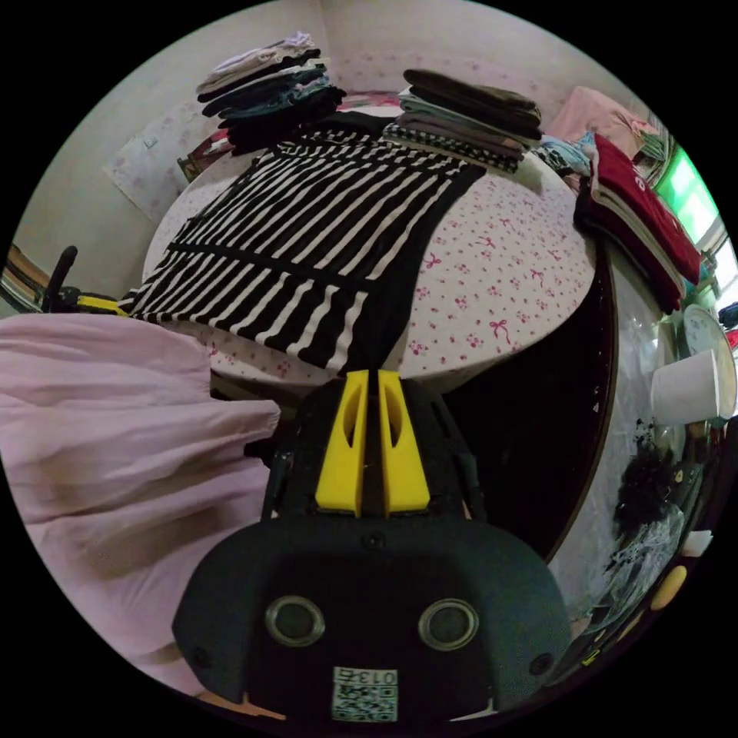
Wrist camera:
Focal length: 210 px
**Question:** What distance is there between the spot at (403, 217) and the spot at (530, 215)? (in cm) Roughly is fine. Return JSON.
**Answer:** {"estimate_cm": 23}

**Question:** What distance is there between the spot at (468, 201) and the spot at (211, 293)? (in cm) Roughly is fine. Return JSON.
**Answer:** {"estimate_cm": 39}

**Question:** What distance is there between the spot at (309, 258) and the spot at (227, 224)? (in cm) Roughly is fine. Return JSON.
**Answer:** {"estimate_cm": 20}

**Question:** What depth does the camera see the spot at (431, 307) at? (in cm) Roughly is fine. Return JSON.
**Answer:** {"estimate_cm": 20}

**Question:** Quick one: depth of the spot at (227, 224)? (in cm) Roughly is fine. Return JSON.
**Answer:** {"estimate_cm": 26}

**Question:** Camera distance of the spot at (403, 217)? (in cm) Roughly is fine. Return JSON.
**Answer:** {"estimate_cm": 23}

